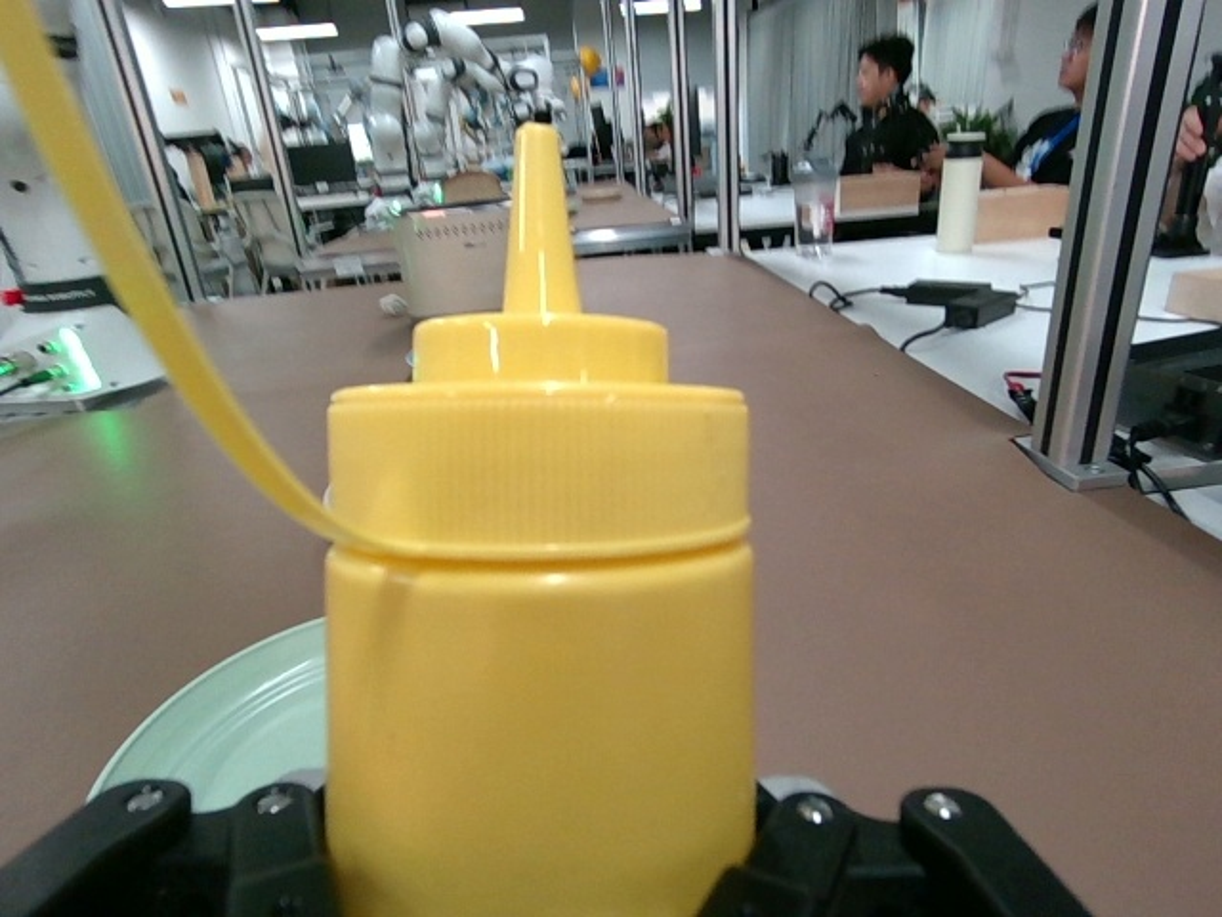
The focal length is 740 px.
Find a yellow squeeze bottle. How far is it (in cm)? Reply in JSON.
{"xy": [541, 660], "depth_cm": 7.9}
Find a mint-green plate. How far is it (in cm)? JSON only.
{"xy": [243, 726], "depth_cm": 35.1}
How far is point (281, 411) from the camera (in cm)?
83.2
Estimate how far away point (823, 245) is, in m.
1.569
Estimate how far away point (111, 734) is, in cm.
36.7
